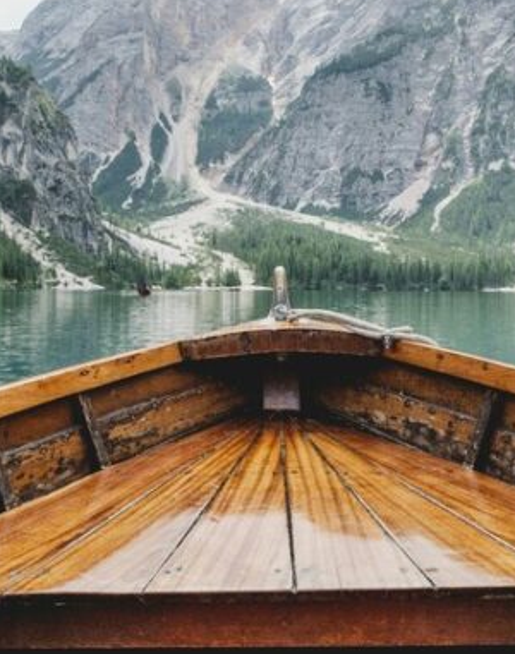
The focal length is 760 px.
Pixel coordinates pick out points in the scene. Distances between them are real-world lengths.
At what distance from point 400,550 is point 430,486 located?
1599mm

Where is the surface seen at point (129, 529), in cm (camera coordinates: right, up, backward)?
(-85, -134, -513)

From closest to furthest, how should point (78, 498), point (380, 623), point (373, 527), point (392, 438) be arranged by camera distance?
point (380, 623) → point (373, 527) → point (78, 498) → point (392, 438)

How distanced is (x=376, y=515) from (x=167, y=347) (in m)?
3.52

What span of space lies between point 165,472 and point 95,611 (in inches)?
94.6

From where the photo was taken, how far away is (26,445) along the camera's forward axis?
6.28 m

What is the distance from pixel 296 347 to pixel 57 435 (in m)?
2.72

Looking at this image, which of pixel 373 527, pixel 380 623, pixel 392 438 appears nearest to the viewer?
pixel 380 623

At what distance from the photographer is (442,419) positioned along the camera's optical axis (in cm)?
755

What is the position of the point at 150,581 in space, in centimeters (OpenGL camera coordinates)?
(-58, -137, -422)

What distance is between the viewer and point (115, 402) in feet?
24.4

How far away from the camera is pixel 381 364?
861 centimetres

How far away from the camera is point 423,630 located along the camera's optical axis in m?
4.17

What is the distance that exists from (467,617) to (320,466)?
249cm

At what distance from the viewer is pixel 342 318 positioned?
9.10 meters

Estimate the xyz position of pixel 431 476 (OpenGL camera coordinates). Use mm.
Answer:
(1467, -1252, -6520)

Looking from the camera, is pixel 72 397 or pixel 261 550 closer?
pixel 261 550

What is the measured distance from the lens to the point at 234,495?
5772mm

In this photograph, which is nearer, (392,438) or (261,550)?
(261,550)

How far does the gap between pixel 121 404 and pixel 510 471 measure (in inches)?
144

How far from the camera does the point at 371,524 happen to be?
5098 millimetres

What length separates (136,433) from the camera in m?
7.58

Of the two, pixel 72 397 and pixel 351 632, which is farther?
pixel 72 397
